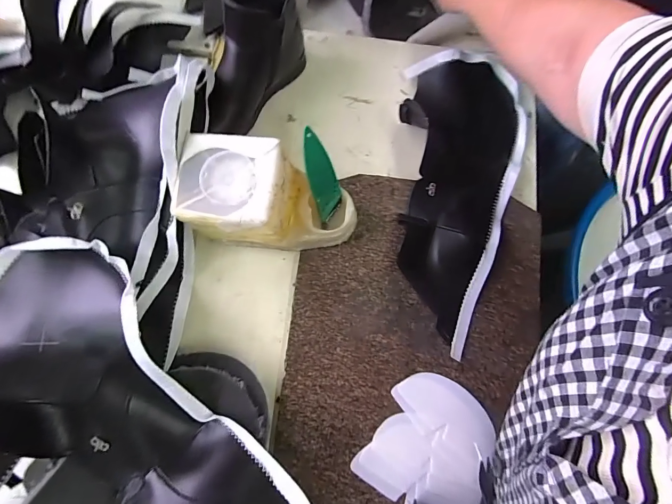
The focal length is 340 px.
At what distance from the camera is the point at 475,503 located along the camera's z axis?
1.410 feet

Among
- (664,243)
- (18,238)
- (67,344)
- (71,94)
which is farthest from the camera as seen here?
(71,94)

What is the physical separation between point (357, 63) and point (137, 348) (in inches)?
20.68

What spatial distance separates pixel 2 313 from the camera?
0.36 metres

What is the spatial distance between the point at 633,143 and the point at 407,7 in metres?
0.50

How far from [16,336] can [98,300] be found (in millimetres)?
78

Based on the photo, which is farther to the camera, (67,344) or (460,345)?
(460,345)

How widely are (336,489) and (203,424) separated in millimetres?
186

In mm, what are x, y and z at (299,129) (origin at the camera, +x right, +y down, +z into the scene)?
(-57, -194, 541)

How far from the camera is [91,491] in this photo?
364mm

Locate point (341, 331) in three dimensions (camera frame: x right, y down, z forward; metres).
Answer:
(0.008, 0.109, 0.466)

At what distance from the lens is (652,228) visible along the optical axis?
23.0cm

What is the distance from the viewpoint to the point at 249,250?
1.629 ft

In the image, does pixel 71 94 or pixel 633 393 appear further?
pixel 71 94

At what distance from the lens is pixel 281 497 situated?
0.36 meters

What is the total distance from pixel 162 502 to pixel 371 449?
238 mm

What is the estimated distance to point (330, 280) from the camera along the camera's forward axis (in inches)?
18.78

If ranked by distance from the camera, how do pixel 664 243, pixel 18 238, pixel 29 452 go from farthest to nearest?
pixel 18 238 > pixel 29 452 > pixel 664 243

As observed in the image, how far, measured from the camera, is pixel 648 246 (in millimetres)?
234

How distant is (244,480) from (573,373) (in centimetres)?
32.8

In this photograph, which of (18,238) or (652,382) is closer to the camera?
(652,382)

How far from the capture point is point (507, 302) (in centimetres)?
48.2

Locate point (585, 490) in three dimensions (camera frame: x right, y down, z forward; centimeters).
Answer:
(13.8, 13.2, 18.9)
